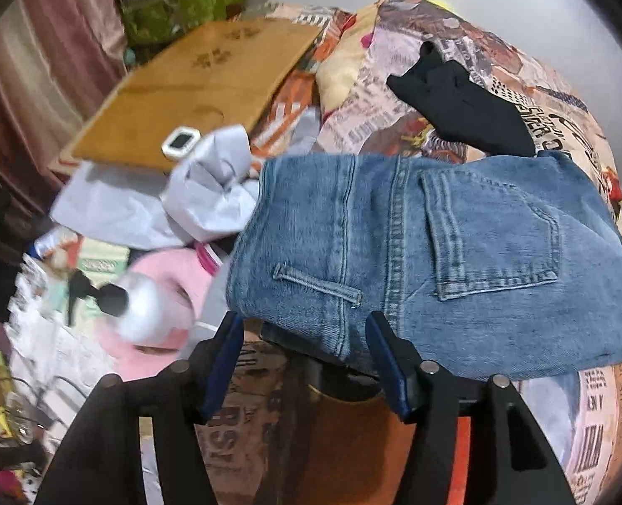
What's the distance from my viewpoint to pixel (502, 187) (mm)?
182 mm
For my depth test, please say which of pixel (367, 152) and pixel (350, 346) is the farther object.
Pixel (367, 152)
Pixel (414, 207) nearer to the lens than pixel (193, 201)? Write 1 for yes and 0 for no.
1
how far away is pixel (476, 81) from the camera in this shot
Give it in mm.
388 mm
